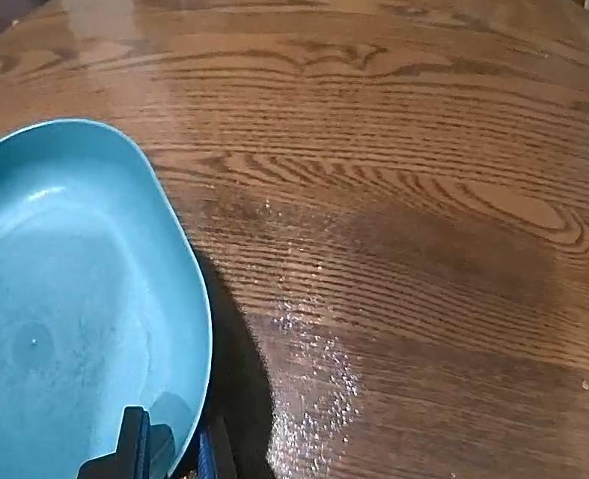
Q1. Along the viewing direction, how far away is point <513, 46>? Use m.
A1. 0.272 metres

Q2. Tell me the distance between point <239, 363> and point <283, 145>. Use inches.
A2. 4.2 inches

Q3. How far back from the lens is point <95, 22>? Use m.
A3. 0.299 metres

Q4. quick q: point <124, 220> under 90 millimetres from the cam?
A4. no

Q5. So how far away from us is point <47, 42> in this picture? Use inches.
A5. 11.5 inches

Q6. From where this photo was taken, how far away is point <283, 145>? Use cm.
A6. 21.8 centimetres

